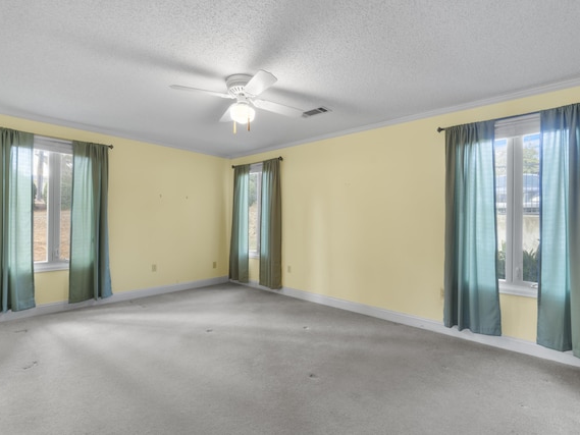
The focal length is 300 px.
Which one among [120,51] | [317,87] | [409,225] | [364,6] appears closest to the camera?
[364,6]

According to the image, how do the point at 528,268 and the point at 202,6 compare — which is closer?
the point at 202,6

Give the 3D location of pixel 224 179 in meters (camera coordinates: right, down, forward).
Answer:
(-1.31, -0.76, 6.05)

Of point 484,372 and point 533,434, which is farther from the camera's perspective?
point 484,372

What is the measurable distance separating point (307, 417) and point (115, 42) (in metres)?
2.88

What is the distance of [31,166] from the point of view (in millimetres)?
3788

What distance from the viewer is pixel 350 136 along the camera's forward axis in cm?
424

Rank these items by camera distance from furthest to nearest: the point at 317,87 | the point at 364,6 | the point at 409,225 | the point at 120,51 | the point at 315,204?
the point at 315,204, the point at 409,225, the point at 317,87, the point at 120,51, the point at 364,6

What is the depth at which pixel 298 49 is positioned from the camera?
2203mm

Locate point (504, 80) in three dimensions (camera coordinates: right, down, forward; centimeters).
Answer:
(191, -122, 265)

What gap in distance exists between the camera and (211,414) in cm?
199

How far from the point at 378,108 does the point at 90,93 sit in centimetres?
303

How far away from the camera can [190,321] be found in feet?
12.2

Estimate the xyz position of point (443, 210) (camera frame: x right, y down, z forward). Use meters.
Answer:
(1.74, -0.08, 3.37)

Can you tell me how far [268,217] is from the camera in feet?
16.9

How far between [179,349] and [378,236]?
2653 millimetres

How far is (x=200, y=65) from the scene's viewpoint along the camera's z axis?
96.3 inches

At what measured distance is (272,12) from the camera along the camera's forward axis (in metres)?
1.82

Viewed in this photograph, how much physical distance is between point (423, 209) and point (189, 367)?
2.97 m

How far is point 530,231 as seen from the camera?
2.91 m

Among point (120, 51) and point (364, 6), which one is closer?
point (364, 6)

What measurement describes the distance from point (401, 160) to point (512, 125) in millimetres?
1150

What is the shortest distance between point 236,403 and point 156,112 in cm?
318
